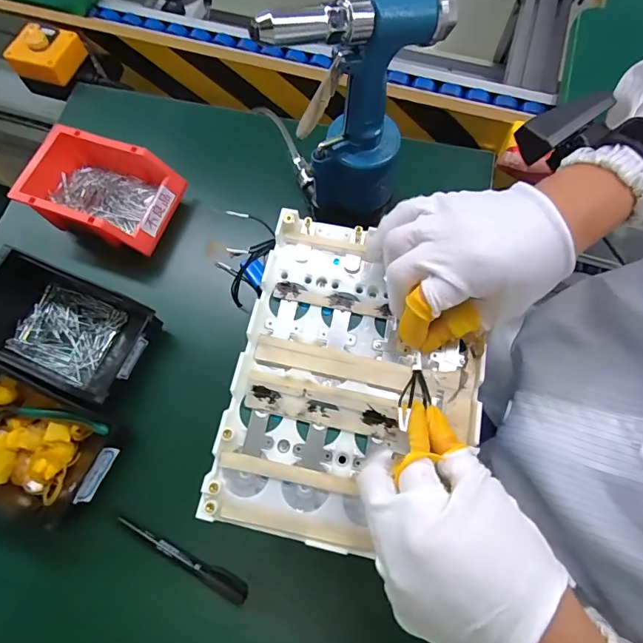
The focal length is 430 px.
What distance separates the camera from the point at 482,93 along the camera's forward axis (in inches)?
22.85

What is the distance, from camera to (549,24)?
86.2cm

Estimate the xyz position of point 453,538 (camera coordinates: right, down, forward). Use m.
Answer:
(0.066, 0.107, 0.222)

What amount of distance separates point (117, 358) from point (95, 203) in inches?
7.35

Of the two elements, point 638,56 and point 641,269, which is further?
point 638,56

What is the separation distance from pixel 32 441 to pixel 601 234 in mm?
529

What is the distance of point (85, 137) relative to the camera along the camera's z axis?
49.6 cm

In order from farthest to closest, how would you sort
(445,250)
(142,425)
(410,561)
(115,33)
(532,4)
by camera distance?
(532,4), (115,33), (142,425), (445,250), (410,561)

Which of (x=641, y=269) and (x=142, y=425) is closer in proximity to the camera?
(x=641, y=269)

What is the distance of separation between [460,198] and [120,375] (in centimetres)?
36.5

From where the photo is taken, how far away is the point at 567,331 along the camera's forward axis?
1.172 feet

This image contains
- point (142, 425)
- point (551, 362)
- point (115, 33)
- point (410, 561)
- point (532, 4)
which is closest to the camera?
point (410, 561)

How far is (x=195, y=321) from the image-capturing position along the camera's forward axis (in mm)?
519

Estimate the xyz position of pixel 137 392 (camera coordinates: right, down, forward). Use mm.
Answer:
(-200, 76, 478)

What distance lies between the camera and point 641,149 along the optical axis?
0.276 meters

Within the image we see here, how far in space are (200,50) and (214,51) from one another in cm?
2.2

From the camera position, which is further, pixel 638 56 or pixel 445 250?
pixel 638 56

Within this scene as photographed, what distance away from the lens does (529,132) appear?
31.7cm

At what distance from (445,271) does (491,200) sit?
0.244 feet

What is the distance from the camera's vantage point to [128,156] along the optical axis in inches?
19.56

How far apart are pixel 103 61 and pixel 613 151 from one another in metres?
0.742

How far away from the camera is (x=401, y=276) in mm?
286

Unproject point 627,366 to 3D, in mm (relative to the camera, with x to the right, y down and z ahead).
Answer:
(224, 32, 314)
